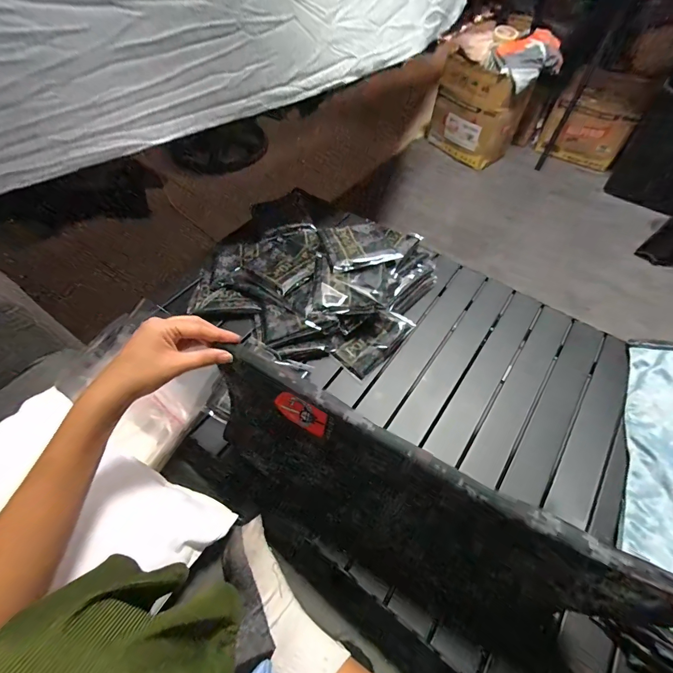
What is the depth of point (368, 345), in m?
0.608
